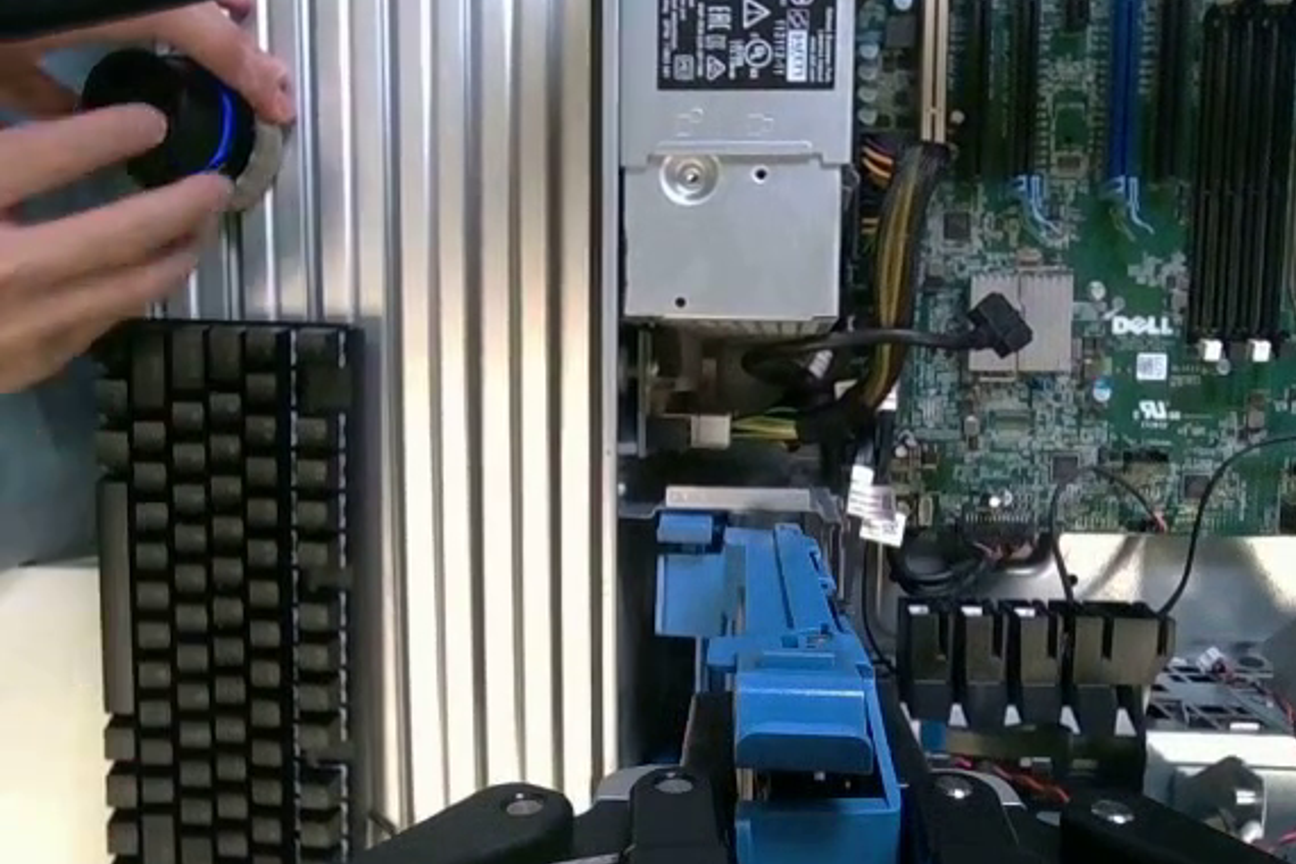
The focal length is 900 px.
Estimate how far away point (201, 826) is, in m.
0.435
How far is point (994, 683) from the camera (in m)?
0.340
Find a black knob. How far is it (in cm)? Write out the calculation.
Pixel: (169, 114)
Edge pixels: (136, 184), (215, 78)
Size in the image = √((215 − 136)² + (184 − 78)²) = 132 px
Real size ≈ 6.2 cm
Distance = focal length × real size / size in the image = 900 × 6.2 / 132 = 42.3 cm
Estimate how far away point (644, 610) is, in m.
0.307
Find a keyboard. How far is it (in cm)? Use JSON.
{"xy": [228, 624], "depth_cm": 42.3}
